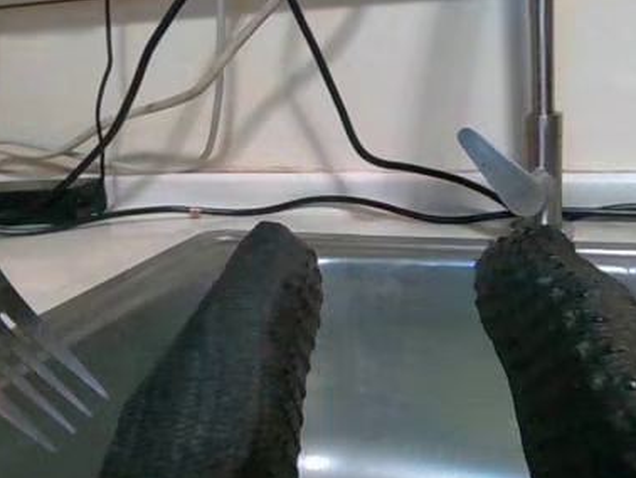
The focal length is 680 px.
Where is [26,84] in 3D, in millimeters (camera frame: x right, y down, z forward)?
(-281, -150, 658)

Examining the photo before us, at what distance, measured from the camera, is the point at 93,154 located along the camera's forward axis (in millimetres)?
572

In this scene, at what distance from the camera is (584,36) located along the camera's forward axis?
46.6 cm

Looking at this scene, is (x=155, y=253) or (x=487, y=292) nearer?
(x=487, y=292)

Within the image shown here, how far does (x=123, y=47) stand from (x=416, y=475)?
43.3 cm

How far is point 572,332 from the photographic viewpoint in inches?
2.86

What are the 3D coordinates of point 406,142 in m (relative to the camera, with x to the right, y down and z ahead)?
(0.073, -0.080, 0.543)

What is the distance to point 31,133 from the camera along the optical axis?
66.8cm

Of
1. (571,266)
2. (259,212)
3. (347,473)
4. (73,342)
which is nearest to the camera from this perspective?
(571,266)

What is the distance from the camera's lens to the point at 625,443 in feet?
0.202

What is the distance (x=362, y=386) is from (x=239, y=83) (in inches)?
10.86

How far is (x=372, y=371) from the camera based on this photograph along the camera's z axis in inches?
18.88

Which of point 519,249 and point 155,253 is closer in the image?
point 519,249

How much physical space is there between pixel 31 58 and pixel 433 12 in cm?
39.1

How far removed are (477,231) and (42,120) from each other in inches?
16.95

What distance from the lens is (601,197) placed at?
0.485 m

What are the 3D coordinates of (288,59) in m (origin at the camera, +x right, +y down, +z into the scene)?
(-0.024, -0.151, 0.559)

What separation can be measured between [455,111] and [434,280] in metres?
0.148

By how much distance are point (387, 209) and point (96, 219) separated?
26.9cm

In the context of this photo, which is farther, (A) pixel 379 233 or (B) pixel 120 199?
(B) pixel 120 199

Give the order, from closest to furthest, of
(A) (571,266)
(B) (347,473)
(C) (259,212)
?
(A) (571,266)
(B) (347,473)
(C) (259,212)

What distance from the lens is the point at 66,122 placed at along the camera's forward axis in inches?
25.53

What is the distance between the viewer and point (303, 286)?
0.094 m
